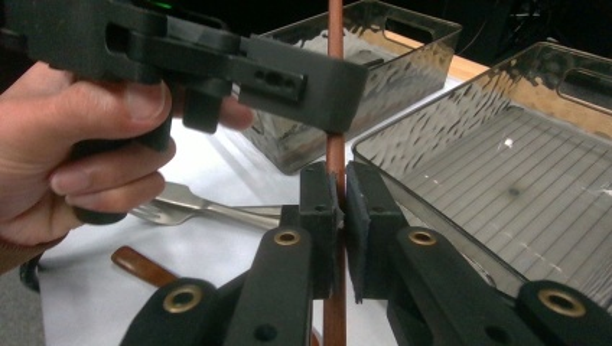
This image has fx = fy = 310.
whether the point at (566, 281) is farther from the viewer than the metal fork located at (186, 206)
No.
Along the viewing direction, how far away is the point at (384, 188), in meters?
0.088 m.
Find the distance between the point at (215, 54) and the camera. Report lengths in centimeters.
9.8 cm.
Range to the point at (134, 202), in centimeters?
15.6 cm.
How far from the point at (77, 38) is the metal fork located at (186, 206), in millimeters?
204 mm.
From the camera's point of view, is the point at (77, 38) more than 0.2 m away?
No.
